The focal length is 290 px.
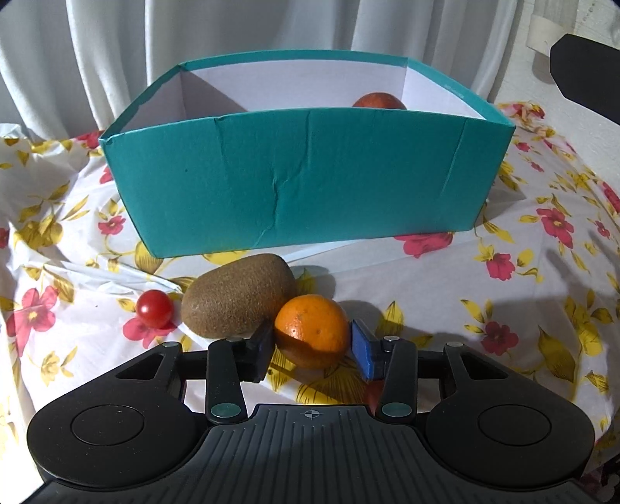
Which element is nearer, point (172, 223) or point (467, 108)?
point (172, 223)

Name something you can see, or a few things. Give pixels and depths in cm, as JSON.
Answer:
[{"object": "flowery cloth", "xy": [504, 302], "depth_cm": 19.1}, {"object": "kiwi", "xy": [238, 297], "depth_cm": 15.3}, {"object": "teal box", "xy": [310, 182], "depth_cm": 17.8}, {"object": "cherry tomato", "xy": [154, 308], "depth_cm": 16.3}, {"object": "orange", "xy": [313, 330], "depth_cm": 12.6}]

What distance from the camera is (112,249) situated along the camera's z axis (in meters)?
0.215

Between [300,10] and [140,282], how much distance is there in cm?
45.0

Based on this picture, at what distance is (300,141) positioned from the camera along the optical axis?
15.4cm

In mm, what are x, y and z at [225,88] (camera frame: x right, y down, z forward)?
(-102, -200, 296)

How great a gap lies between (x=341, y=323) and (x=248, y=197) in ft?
0.324

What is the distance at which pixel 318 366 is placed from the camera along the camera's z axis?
13.0 cm

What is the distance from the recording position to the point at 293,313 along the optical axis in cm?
13.1

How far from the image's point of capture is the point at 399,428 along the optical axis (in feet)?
0.177

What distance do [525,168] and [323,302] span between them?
417mm

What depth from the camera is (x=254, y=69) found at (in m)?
0.284

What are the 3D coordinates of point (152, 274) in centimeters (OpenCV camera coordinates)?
(-12.2, 1.4, 20.2)

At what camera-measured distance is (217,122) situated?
0.446ft

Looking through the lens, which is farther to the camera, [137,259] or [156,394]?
[137,259]

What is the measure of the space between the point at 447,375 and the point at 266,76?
1.121 ft

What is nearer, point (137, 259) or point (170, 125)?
point (170, 125)

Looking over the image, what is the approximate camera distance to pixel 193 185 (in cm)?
16.5
